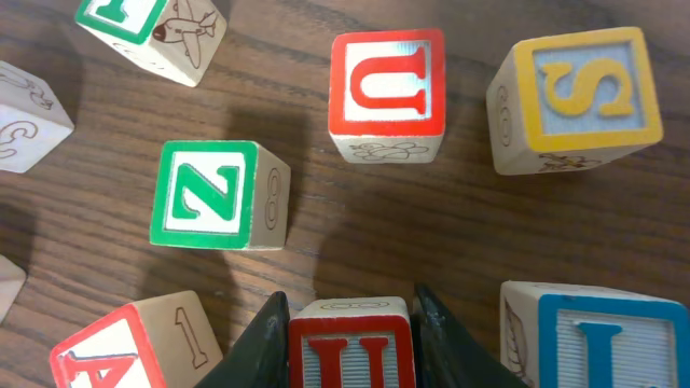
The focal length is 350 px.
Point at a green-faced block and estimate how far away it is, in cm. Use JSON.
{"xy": [223, 178], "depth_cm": 9.5}
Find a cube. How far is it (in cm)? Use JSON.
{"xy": [574, 108], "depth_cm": 8.4}
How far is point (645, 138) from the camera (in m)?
0.08
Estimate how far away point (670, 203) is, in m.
0.10
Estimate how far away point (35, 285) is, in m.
0.13
